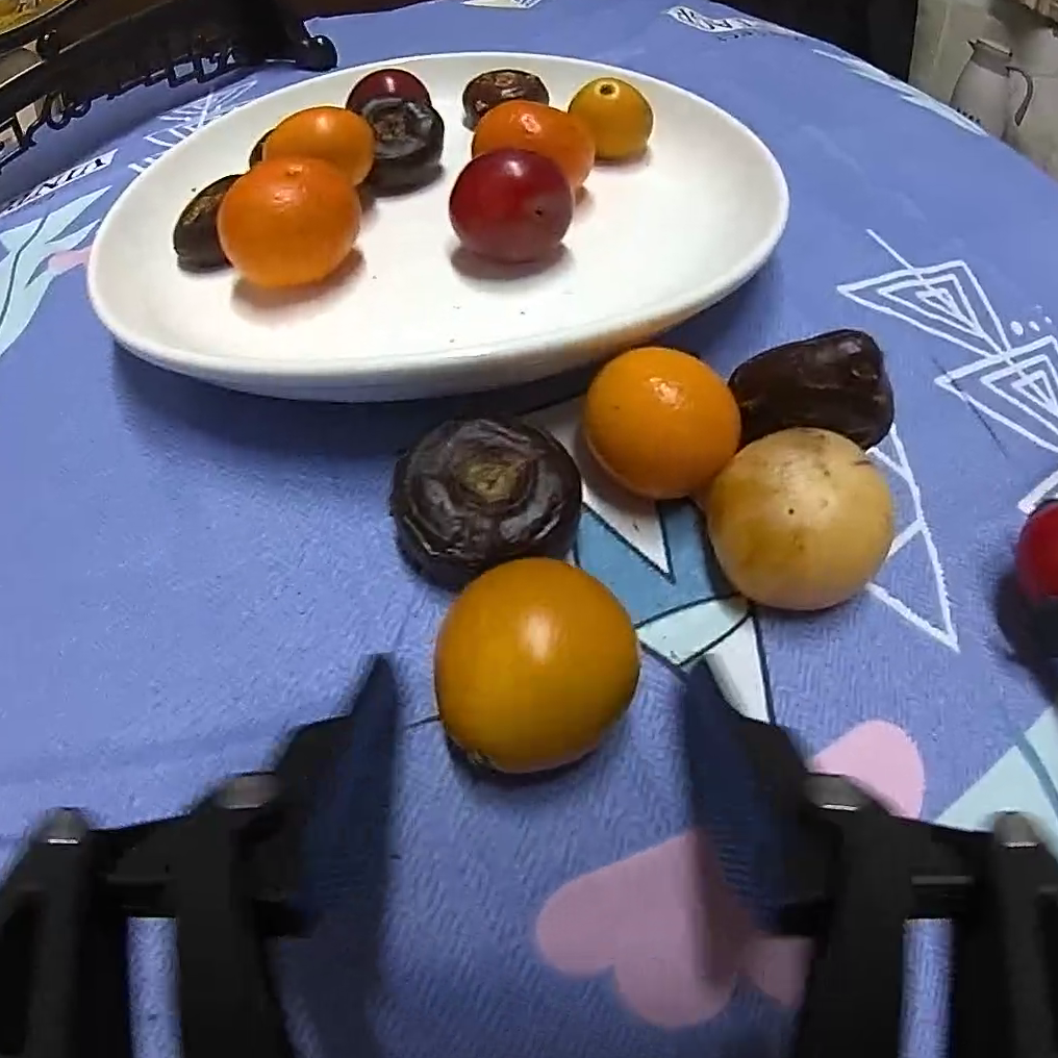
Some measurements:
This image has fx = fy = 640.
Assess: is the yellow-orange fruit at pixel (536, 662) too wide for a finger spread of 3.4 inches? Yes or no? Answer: No
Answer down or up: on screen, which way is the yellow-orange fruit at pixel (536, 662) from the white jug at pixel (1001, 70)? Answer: Down
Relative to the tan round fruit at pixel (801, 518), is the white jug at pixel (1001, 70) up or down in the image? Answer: Up
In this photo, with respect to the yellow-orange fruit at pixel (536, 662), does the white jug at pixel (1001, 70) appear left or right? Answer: Right
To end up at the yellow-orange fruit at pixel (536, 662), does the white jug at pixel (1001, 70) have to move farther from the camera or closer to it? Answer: Closer
